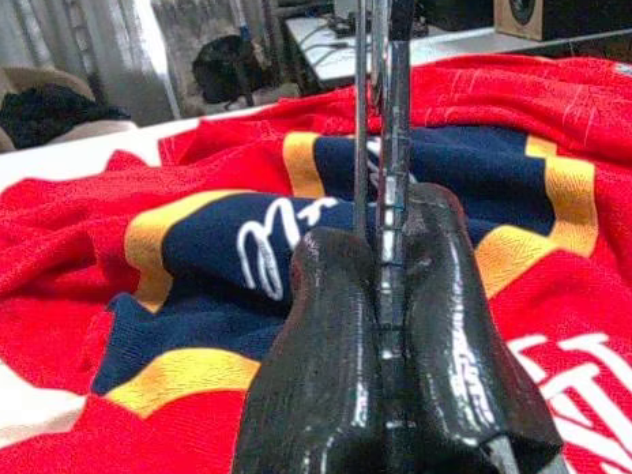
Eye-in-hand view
Q1. What distance separates the spot at pixel <219, 322> from the camera? Answer in a sentence.
A1. The camera is 19.9 centimetres from the spot at pixel <219, 322>.

Q2. Tell me how far into the scene the spot at pixel <439, 297> sits, measured from the camera. Tell me briefly.
A2. Looks like 7.0 centimetres.

Q3. What's the depth to the spot at pixel <262, 244>? Answer in a sentence.
A3. It's roughly 20.5 centimetres from the lens.

Q4. Measure how much further back the spot at pixel <533, 40> is relative to the spot at pixel <541, 437>. Tell me briefly.
A4. Around 88.6 centimetres, I think.

